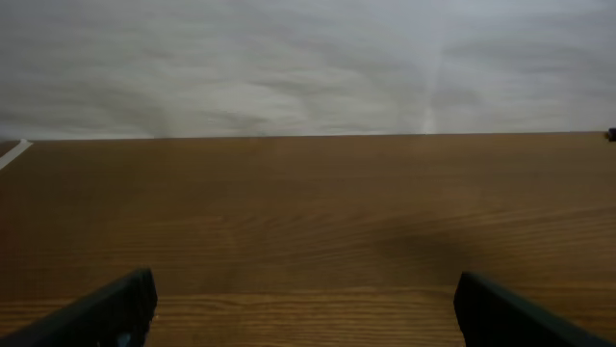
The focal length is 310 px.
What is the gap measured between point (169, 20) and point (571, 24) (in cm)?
70.3

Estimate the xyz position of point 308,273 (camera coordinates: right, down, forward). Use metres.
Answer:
(0.008, 0.104, 0.330)

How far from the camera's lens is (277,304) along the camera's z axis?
0.977 feet

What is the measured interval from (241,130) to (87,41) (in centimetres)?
30.6

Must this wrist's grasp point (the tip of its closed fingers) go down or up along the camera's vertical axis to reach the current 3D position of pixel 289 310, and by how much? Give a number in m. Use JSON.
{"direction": "down", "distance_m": 0.092}

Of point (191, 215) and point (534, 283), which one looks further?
point (191, 215)

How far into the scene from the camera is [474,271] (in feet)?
1.081

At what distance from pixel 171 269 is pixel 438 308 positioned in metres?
0.273

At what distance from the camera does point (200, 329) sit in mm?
275

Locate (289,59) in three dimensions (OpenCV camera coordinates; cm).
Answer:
(-2.2, -21.1, 57.2)

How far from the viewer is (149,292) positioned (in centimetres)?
9.7

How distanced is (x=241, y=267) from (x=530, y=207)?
15.56 inches

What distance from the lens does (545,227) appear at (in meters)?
0.389

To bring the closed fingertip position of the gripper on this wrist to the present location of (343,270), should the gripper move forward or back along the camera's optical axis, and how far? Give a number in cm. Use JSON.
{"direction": "forward", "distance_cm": 23.7}

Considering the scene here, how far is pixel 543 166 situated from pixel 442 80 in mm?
229

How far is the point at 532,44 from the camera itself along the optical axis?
563 mm

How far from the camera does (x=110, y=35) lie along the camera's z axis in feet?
1.767

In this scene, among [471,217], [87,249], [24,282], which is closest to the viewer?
[24,282]

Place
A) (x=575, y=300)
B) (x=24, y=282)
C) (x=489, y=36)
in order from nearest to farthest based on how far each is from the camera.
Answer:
1. (x=575, y=300)
2. (x=24, y=282)
3. (x=489, y=36)

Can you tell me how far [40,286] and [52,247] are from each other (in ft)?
0.210

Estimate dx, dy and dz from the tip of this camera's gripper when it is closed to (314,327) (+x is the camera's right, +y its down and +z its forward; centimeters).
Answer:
(1.1, 10.0, 18.0)

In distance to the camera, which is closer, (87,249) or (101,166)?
(87,249)

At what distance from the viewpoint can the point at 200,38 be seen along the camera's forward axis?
550 mm

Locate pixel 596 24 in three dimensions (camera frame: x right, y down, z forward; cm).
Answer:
(52.1, -26.4, 54.8)

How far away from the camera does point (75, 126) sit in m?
0.616

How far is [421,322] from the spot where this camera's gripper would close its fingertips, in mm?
234
